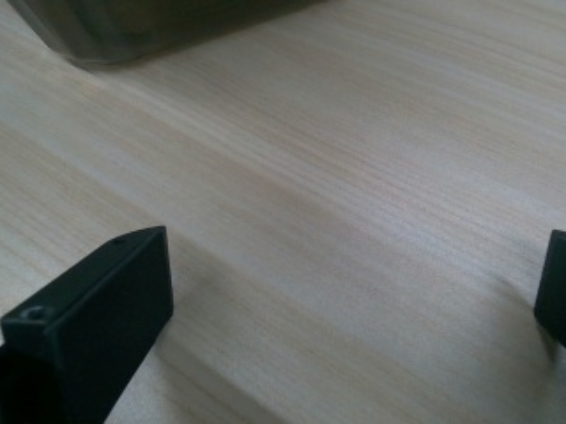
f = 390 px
1. From the camera's point of view, which is nearer: the spot at pixel (503, 223) or the spot at pixel (563, 329)?
a) the spot at pixel (563, 329) b) the spot at pixel (503, 223)
a
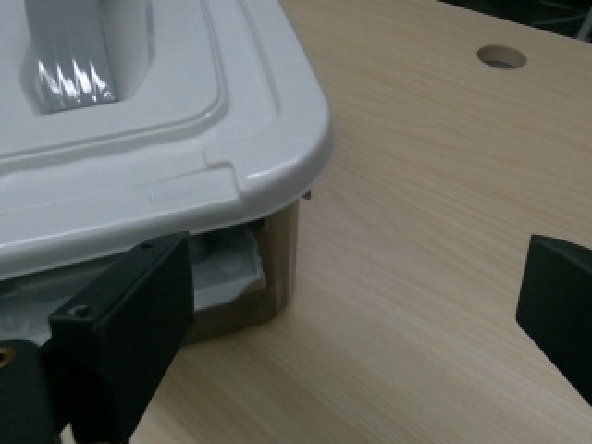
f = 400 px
2. From the camera's point of view, which is nearer: the spot at pixel (132, 178) or the spot at pixel (300, 322)?
a) the spot at pixel (132, 178) b) the spot at pixel (300, 322)
a
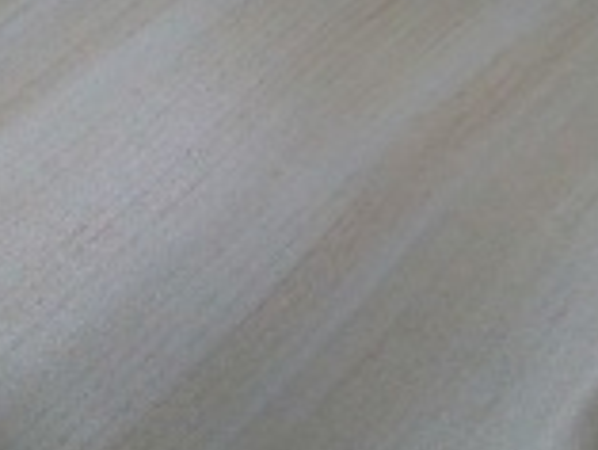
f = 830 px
3. From the camera's point of view, which is nearer: the spot at pixel (573, 371) or the spot at pixel (569, 17)?
a) the spot at pixel (569, 17) b) the spot at pixel (573, 371)
b
